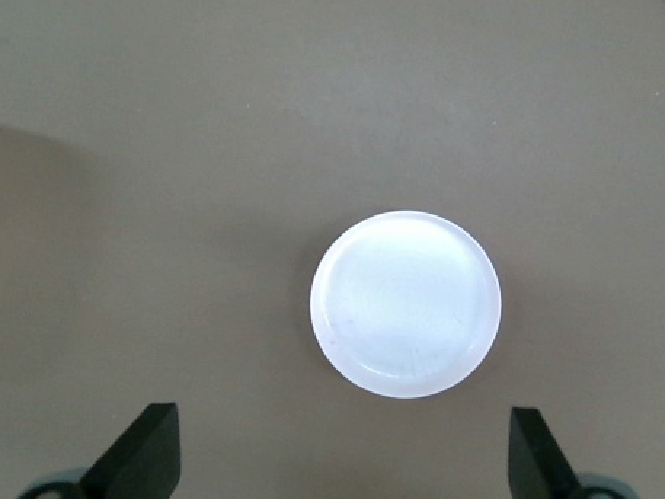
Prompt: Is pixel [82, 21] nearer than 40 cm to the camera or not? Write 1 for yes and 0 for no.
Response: 0

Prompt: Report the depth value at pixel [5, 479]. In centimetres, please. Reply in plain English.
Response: 63.5 cm.

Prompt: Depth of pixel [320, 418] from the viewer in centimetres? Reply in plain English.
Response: 58.8 cm, roughly.

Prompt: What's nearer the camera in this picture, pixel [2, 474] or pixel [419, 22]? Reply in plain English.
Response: Pretty sure it's pixel [419, 22].

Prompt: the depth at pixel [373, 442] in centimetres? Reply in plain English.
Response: Depth: 58.5 cm.

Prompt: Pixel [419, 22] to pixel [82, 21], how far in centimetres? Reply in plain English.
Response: Roughly 33.1 cm.

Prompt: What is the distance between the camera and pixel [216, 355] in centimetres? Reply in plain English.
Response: That's 59.2 cm.

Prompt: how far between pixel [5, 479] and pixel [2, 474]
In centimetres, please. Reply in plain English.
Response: approx 0.6 cm

